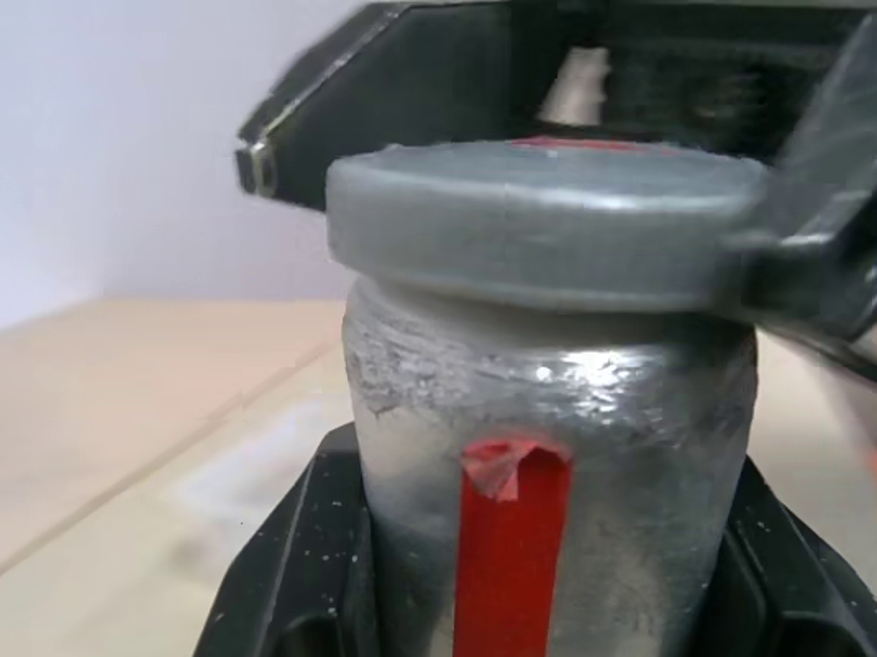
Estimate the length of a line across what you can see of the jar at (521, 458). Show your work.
Real size ≈ 3.8 cm
Edges: (363, 473), (746, 438)
Size in the image = √((746 - 363)² + (473 - 438)²) = 385 px
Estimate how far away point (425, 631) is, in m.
0.069
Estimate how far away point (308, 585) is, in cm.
6.1
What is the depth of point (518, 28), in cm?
9.4
